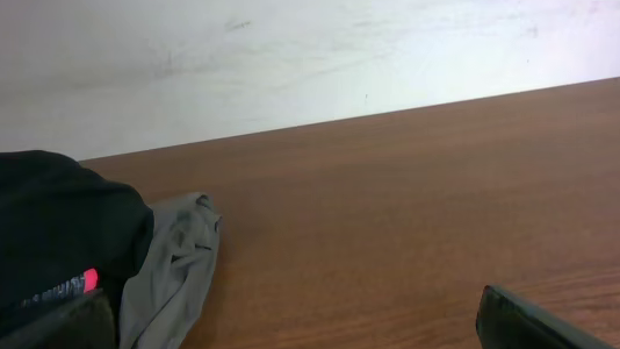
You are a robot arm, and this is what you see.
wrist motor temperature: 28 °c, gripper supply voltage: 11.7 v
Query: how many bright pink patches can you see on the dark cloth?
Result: there's just one bright pink patch.
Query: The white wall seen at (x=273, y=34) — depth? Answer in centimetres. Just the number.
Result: 55.1
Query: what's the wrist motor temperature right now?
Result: 28 °c
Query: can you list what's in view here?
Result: there's a brown wooden surface, a pale wall, some dark and grey fabric on the left, and black gripper parts at the bottom corners.
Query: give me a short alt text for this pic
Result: a robot gripper's view of a mostly bare wooden surface with crumpled cloth at the left edge.
